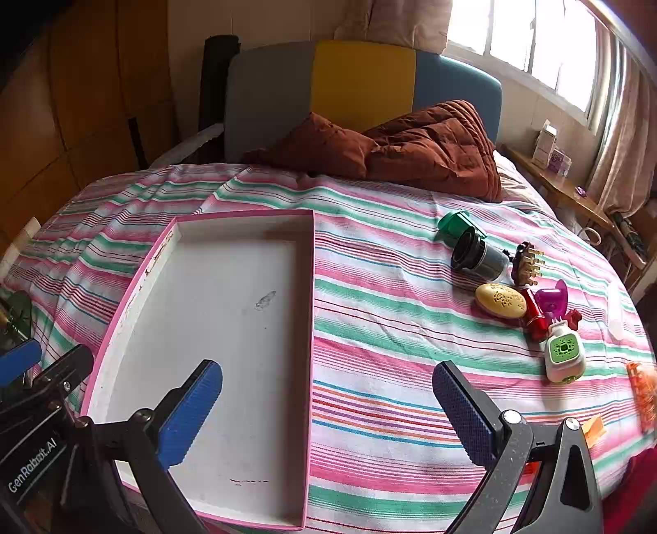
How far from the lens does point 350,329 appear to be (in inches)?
8.62

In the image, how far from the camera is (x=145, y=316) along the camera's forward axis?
0.692ft

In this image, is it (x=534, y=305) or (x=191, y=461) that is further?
(x=534, y=305)

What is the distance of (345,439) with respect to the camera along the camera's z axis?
6.05 inches

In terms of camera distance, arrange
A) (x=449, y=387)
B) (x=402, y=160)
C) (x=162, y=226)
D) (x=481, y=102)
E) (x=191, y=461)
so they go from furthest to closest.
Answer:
(x=481, y=102), (x=402, y=160), (x=162, y=226), (x=191, y=461), (x=449, y=387)

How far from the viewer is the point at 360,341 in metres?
0.211

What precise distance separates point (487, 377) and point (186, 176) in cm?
60.3

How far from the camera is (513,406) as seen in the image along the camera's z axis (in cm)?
16.7

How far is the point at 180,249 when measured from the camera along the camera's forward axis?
0.280 m

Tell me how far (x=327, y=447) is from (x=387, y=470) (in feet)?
0.150

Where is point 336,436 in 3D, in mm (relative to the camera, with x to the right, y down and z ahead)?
(7, 105, 156)

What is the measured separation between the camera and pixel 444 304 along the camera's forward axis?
246 millimetres

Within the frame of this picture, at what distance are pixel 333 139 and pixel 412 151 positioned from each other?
14.4 centimetres

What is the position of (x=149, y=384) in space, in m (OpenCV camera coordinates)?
(-0.153, 0.084, 0.166)

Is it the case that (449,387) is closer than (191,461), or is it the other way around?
(449,387)

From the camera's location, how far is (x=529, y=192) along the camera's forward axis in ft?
1.570

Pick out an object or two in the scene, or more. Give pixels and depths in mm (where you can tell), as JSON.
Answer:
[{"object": "rust-brown quilt", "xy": [411, 144], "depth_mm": 401}, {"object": "green cap", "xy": [454, 224], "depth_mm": 314}, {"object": "dark cylindrical jar", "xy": [478, 257], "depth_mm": 252}, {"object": "brown toothed brush", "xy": [528, 263], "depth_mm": 254}, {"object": "wooden shelf", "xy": [567, 189]}, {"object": "yellow oval case", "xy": [501, 301], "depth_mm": 226}]

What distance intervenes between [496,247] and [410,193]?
0.173m
